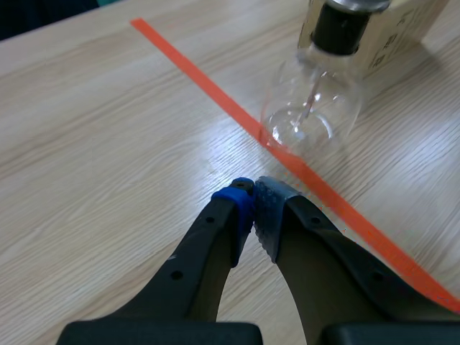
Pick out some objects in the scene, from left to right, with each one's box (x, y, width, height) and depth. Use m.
red tape strip: [131, 18, 329, 295]; 0.249 m
clear glass bottle: [261, 0, 127, 158]; 0.254 m
cardboard box: [298, 0, 150, 76]; 0.321 m

